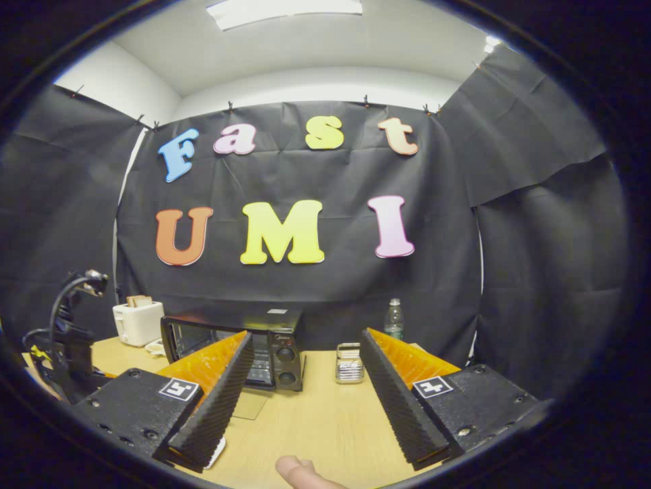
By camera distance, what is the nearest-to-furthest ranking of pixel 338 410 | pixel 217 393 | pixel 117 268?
1. pixel 217 393
2. pixel 338 410
3. pixel 117 268

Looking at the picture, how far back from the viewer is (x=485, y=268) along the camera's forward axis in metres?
0.794

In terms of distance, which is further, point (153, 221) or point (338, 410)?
point (153, 221)

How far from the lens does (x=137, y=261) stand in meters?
0.791

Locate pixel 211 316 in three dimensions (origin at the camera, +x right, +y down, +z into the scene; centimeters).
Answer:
(-29.5, 21.7, 48.6)

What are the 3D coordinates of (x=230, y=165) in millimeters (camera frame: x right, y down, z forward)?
(-469, -459, 954)

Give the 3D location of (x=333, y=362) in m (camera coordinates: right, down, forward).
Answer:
(0.036, 0.439, 0.621)

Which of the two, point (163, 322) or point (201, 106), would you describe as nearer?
point (163, 322)

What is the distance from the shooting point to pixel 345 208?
92.8cm

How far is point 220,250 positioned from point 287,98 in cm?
124.7

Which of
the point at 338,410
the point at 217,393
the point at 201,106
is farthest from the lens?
the point at 201,106

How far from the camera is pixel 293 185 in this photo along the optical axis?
3.128ft

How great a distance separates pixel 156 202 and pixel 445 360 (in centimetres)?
172.2

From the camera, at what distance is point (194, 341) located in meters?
0.497

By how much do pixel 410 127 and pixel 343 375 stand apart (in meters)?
1.357

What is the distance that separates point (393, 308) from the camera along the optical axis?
63.4 centimetres

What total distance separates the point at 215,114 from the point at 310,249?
3.758ft

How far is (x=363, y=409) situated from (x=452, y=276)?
28.69 inches

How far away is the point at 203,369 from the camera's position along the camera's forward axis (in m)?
0.085

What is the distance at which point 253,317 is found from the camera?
525 mm

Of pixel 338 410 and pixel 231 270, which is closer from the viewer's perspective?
pixel 338 410

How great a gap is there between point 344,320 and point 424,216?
615mm

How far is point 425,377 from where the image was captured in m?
0.082
